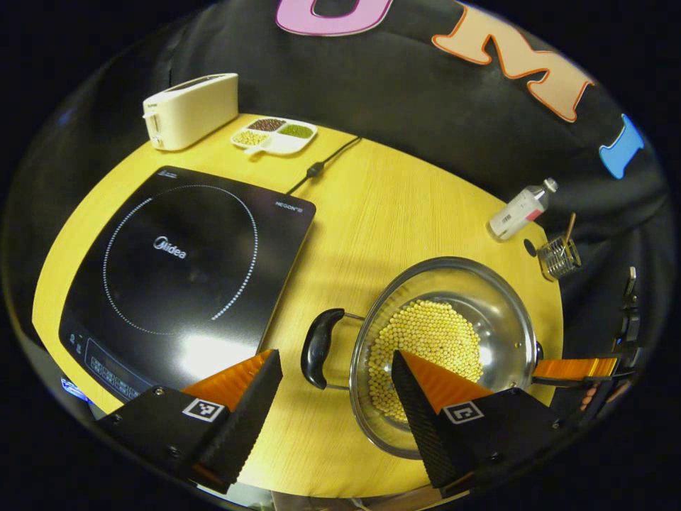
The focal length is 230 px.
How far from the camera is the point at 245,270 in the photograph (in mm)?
204

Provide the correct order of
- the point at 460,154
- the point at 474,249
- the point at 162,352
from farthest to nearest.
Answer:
the point at 460,154
the point at 474,249
the point at 162,352

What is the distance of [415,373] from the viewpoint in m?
0.110

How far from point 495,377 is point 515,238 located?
0.364m

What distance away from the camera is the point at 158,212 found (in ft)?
0.668

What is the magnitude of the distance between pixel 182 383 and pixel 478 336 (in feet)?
1.196

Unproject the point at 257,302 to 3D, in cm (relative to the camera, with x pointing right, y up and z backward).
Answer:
(-7.6, -4.8, -19.2)

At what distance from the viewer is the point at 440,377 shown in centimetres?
10.1

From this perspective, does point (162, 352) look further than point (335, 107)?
No

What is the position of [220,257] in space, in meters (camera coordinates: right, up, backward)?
(-0.119, -0.002, -0.203)

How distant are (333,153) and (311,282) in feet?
0.945

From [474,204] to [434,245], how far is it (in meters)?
0.207

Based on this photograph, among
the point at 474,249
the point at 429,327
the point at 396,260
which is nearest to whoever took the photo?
the point at 429,327

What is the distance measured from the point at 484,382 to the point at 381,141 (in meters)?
0.564

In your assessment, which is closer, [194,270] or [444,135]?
[194,270]

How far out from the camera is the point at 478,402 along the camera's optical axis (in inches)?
2.52

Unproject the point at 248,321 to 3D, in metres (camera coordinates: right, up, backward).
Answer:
(-0.081, -0.066, -0.182)

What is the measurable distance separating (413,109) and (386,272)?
1.242 ft

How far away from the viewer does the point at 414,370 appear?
113 mm

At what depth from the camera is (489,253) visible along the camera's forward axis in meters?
0.366

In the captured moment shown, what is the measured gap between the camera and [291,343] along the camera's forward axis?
8.78 inches

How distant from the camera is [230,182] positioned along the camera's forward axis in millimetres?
250

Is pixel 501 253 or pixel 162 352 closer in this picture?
pixel 162 352
